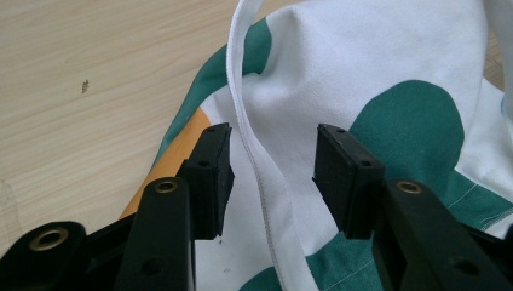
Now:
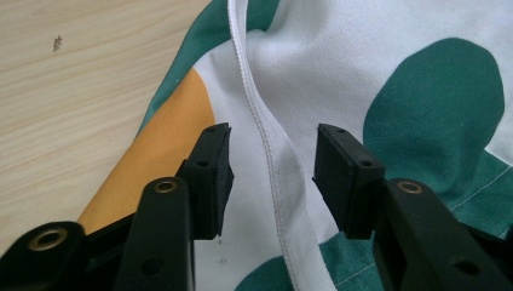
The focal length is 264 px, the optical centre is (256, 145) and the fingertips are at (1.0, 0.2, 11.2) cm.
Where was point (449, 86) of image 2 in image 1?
[409, 120]
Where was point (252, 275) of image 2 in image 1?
[251, 282]
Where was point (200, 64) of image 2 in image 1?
[205, 104]
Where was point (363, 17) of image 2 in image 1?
[334, 69]
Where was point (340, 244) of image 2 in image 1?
[327, 255]
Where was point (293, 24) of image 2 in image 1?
[280, 73]
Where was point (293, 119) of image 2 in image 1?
[284, 149]
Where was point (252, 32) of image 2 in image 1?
[248, 75]
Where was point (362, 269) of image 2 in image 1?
[346, 277]
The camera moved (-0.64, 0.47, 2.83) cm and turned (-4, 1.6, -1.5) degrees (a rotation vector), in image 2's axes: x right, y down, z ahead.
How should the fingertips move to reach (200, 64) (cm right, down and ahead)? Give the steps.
In image 1: (205, 104)
Lens distortion: small
Corrected for the turn = (205, 104) rotated by (4, -1.6, 1.5) degrees = (198, 83)
Parallax in y = 83 − 64 = 19 px
Pixels from centre = 83 − 145 = -62 px
Depth = (focal length × move down − pixels from centre × move ahead) / parallax = (264 × 0.47 − (-62) × 2.83) / 19 = (124.08 − (-175.46)) / 19 = 299.54 / 19 = 15.8 cm
Right of the camera = (x − centre x) × depth / focal length = (200 − 256) × 15.8 / 264 = -3.4 cm
Down from the camera = (y − centre y) × depth / focal length = (64 − 145) × 15.8 / 264 = -4.8 cm
Offset = (right, down, depth) − fingertips = (-3.4, -4.8, 15.8) − (1.0, 0.2, 11.2) = (-4.4, -5.0, 4.6) cm
Would closing now pinch that exact spot? no
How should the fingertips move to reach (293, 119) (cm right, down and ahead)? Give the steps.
In image 1: (284, 149)
Lens distortion: small
Corrected for the turn = (284, 149) rotated by (4, -1.6, 1.5) degrees = (277, 131)
Parallax in x = 277 − 293 = -16 px
Pixels from centre = 277 − 256 = 21 px
Depth = (focal length × move right − pixels from centre × move ahead) / parallax = (264 × (-0.64) − 21 × 2.83) / (-16) = (-168.96 − 59.43) / (-16) = -228.39 / (-16) = 14.3 cm
Right of the camera = (x − centre x) × depth / focal length = (293 − 256) × 14.3 / 264 = 2.0 cm
Down from the camera = (y − centre y) × depth / focal length = (119 − 145) × 14.3 / 264 = -1.4 cm
Offset = (right, down, depth) − fingertips = (2.0, -1.4, 14.3) − (1.0, 0.2, 11.2) = (1.0, -1.6, 3.1) cm
Would closing now pinch that exact spot? no
